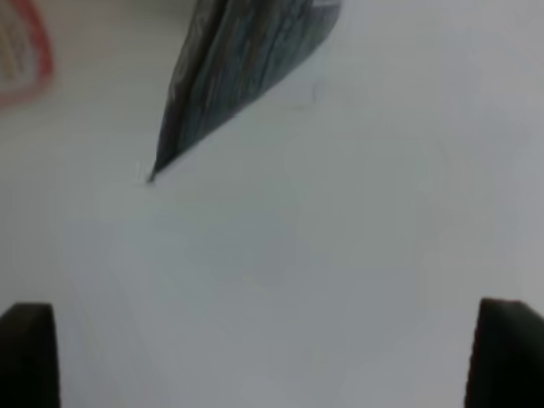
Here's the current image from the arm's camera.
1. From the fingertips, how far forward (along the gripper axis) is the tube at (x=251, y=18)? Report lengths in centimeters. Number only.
11.3
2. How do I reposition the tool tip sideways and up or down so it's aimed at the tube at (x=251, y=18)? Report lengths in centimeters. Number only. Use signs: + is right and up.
(-0.1, 2.8)
